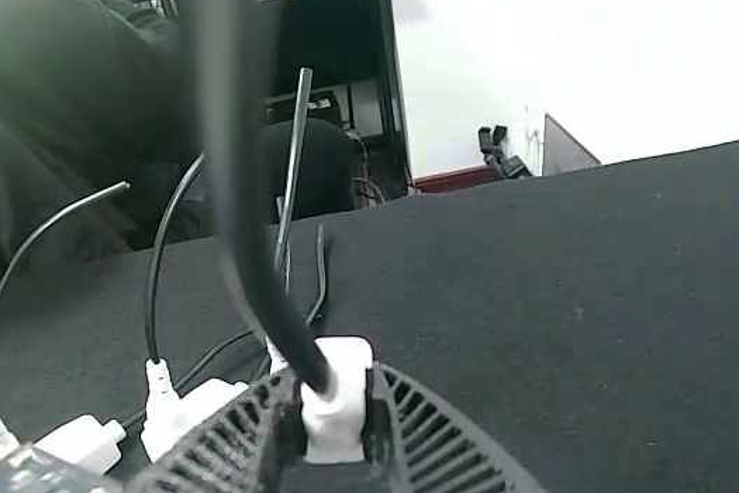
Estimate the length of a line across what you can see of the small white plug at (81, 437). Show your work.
Physical size ≈ 3.0 cm
Edge pixels: (58, 428), (119, 453)
Apparent size = √((119 - 58)² + (453 - 428)²) = 66 px
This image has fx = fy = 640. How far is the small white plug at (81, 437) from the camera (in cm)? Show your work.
Depth = focal length · physical size / apparent size = 640 · 3.0 / 66 = 29.1 cm
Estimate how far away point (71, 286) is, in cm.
43.1
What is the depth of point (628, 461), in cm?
25.8
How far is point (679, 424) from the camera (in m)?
0.27
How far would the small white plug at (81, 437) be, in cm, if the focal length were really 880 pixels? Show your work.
Depth = focal length · physical size / apparent size = 880 · 3.0 / 66 = 40.0 cm
